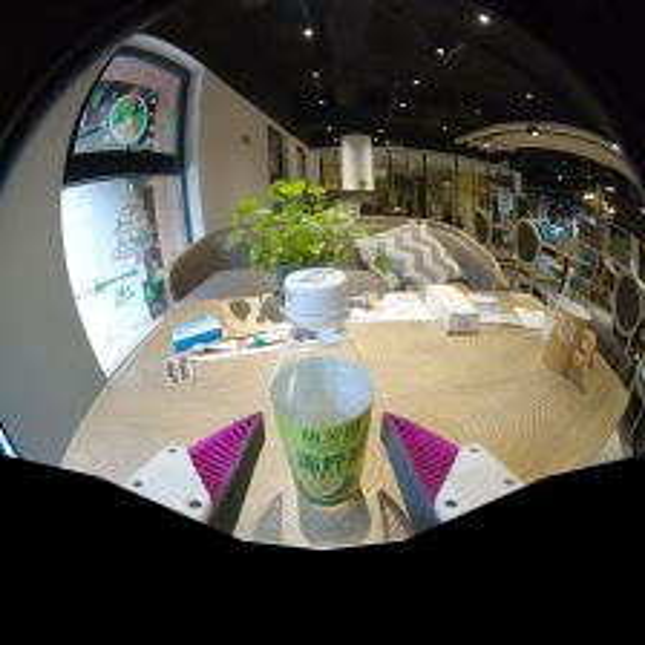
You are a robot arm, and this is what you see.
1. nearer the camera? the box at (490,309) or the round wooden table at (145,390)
the round wooden table
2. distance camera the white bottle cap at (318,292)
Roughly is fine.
109 mm
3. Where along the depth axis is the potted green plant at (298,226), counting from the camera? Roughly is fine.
484 mm
